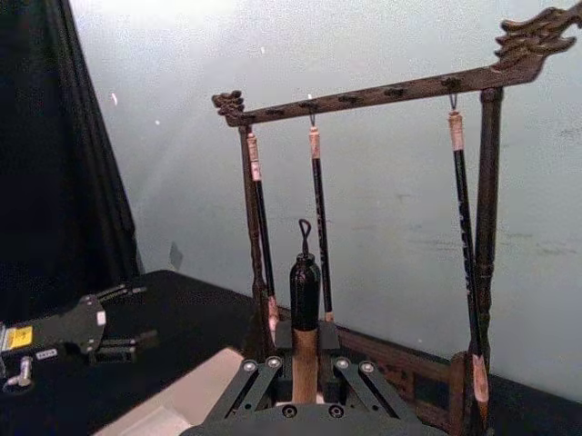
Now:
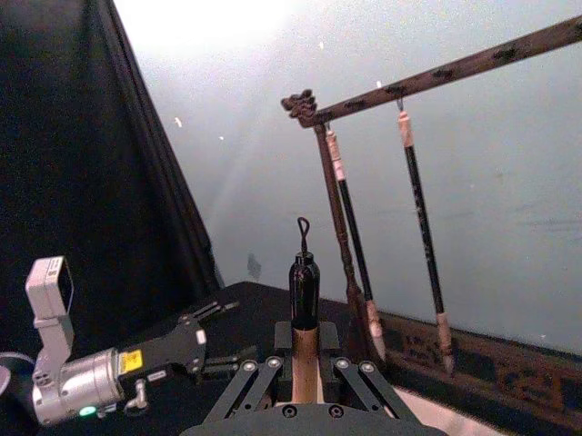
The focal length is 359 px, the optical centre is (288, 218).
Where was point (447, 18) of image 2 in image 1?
[372, 49]
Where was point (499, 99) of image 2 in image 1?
[406, 129]
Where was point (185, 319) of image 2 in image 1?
[88, 299]
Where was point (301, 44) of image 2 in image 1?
[244, 45]
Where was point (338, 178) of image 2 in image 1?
[254, 178]
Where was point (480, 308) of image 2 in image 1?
[374, 313]
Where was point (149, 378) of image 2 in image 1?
[38, 356]
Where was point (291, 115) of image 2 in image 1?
[219, 112]
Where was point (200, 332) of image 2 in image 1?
[101, 314]
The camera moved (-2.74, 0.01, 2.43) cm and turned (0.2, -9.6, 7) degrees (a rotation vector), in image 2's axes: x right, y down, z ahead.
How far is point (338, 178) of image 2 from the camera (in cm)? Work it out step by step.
In image 1: (254, 178)
Lens distortion: small
Corrected for the turn = (254, 178) rotated by (-0.2, 9.6, -7) degrees = (310, 180)
Shift in x = 310 - 338 = -28 px
Pixels from centre = 310 - 288 = 22 px
Depth = (focal length * move right - pixels from centre * move ahead) / shift = (359 * (-2.74) - 22 * 2.43) / (-28) = (-983.66 - 53.46) / (-28) = -1037.12 / (-28) = 37.0 cm
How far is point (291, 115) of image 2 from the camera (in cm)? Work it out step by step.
In image 1: (219, 112)
Lens distortion: small
Corrected for the turn = (219, 112) rotated by (-0.2, 9.6, -7) degrees = (268, 121)
Shift in x = 268 - 291 = -23 px
Pixels from centre = 268 - 288 = -20 px
Depth = (focal length * move right - pixels from centre * move ahead) / shift = (359 * (-2.74) - (-20) * 2.43) / (-23) = (-983.66 - (-48.6)) / (-23) = -935.06 / (-23) = 40.7 cm
